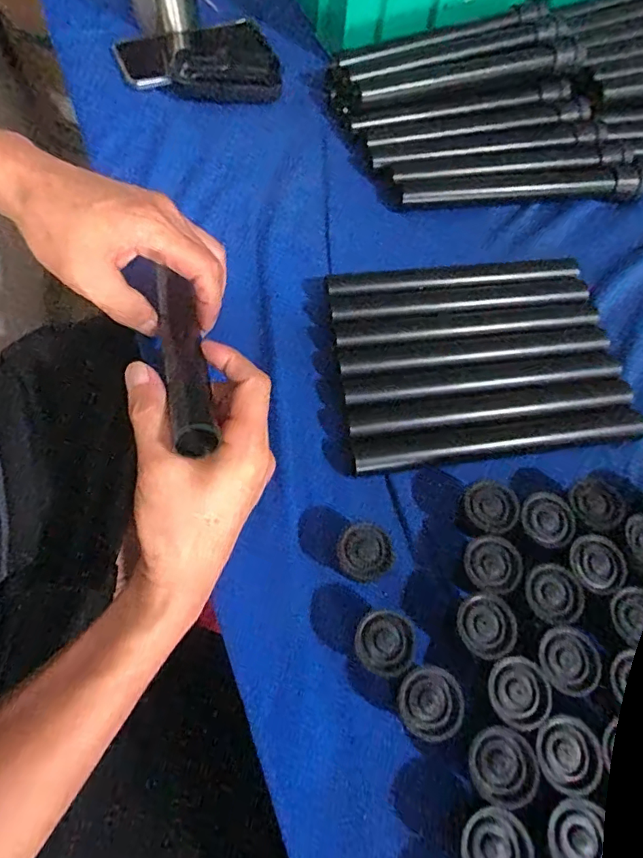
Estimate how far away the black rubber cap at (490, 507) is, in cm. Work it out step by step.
Endpoints: (461, 507), (519, 507)
True size ≈ 3.9 cm
Apparent size = 519 - 461 = 58 px
Focal length ≈ 500 px
Distance from the camera = focal length · true size / apparent size = 500 · 3.9 / 58 = 33.6 cm
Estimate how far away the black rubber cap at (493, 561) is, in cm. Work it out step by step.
Endpoints: (463, 565), (523, 565)
True size ≈ 3.8 cm
Apparent size = 523 - 463 = 60 px
Distance from the camera = focal length · true size / apparent size = 500 · 3.8 / 60 = 31.7 cm
